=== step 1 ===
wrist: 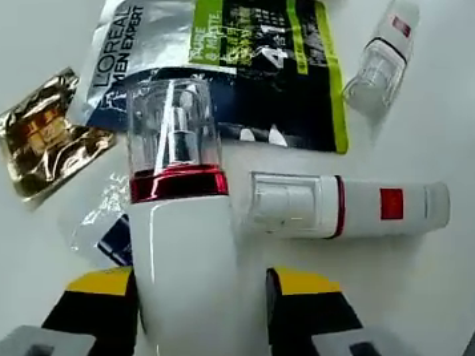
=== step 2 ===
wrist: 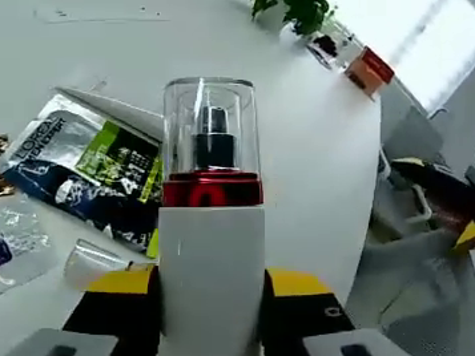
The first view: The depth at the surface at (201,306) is 0.091 m.
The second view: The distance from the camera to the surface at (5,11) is 0.260 m.
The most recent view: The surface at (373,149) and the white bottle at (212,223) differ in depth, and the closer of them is the white bottle at (212,223).
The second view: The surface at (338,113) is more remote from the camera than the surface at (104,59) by 0.451 m.
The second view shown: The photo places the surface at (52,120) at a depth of 0.228 m.
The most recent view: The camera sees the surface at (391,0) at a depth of 1.802 m.
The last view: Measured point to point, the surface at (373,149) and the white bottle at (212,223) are 0.821 m apart.
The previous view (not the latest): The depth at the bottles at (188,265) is 0.094 m.
